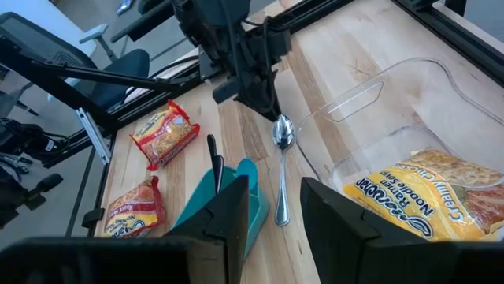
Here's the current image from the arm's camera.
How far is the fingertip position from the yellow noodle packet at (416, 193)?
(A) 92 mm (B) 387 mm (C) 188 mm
C
